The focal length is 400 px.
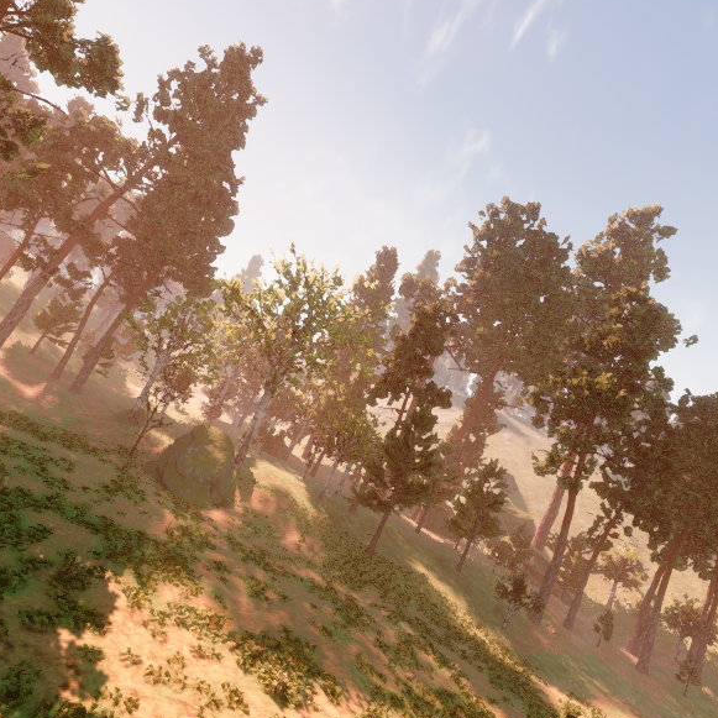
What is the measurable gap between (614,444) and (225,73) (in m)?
60.0

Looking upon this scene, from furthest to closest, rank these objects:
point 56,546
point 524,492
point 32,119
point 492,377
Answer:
point 524,492
point 492,377
point 32,119
point 56,546

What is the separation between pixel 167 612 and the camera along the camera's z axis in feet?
53.1

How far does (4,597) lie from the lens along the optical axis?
1270 cm

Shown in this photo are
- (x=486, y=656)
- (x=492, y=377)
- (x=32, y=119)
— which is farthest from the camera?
(x=492, y=377)

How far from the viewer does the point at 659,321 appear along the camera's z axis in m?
42.9

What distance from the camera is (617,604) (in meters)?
55.9

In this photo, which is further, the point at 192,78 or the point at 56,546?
the point at 192,78

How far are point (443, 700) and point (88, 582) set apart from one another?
1748cm

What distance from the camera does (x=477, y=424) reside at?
6117 cm

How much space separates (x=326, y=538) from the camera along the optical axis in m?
34.3

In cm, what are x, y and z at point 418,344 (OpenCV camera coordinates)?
(613, -150, 4044)

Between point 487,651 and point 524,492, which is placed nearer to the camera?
point 487,651

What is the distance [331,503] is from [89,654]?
29.6m

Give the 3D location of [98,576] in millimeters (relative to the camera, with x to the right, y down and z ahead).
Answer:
(-10337, 8649, 15881)

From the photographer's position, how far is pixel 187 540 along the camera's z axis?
22900 millimetres

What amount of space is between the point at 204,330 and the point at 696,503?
53277 mm

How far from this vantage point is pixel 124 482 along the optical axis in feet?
86.3

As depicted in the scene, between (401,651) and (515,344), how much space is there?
4445 cm

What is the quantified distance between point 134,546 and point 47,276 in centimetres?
3068

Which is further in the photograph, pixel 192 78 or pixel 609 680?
pixel 192 78

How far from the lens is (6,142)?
22766 millimetres

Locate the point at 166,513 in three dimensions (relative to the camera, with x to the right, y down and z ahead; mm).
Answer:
(-12061, 9704, 25012)
